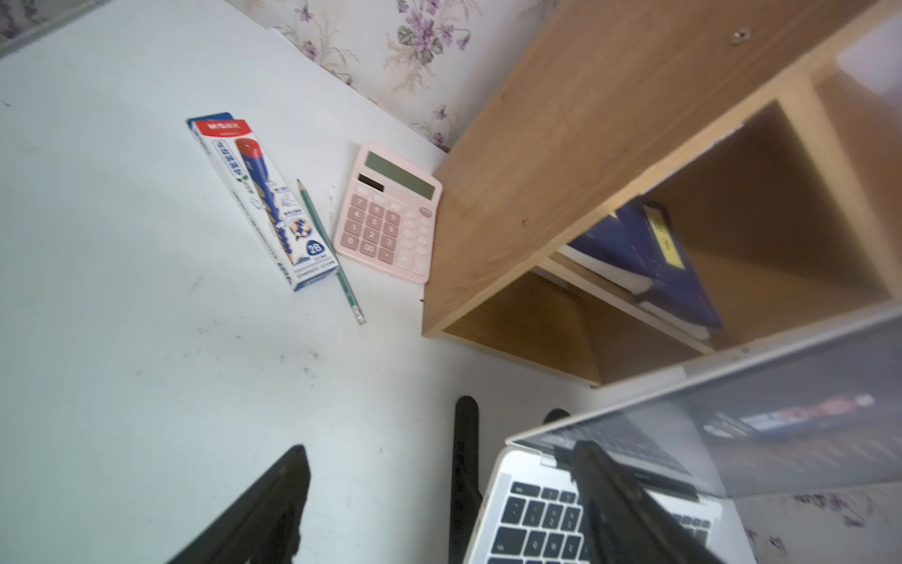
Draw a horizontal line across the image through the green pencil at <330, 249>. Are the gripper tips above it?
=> No.
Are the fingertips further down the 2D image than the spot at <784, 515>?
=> No.
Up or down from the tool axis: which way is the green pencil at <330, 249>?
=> The gripper should go down.
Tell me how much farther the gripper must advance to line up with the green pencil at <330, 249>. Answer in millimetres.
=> 251 millimeters in the pointing direction.
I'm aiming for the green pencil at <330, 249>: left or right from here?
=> Left for the green pencil at <330, 249>.
